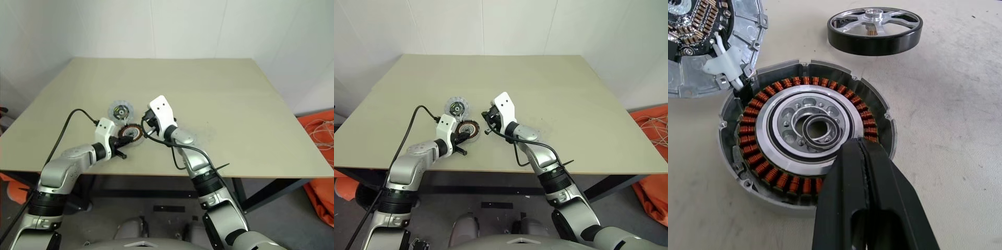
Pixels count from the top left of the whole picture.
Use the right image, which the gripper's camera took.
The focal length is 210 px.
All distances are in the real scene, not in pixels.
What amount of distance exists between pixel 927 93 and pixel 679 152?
18.4 cm

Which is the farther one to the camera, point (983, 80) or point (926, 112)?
point (983, 80)

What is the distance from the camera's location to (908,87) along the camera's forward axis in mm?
174

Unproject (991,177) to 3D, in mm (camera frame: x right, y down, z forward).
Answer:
(107, 36, 138)

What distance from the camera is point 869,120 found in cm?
12.2

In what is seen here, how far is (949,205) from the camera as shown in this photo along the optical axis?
12.3cm

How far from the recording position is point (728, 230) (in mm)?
99

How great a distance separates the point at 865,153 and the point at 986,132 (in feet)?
0.44

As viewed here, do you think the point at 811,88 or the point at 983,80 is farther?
the point at 983,80

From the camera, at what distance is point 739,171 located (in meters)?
0.09

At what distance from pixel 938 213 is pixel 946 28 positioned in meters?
0.22

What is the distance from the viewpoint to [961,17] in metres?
0.26

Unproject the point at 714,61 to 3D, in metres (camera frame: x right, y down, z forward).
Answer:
(-0.060, -0.032, 0.101)

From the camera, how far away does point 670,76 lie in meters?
0.09

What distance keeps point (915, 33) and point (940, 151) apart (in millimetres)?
93

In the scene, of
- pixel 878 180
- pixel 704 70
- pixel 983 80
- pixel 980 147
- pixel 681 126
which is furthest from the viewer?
pixel 983 80

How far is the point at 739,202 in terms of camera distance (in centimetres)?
10.7
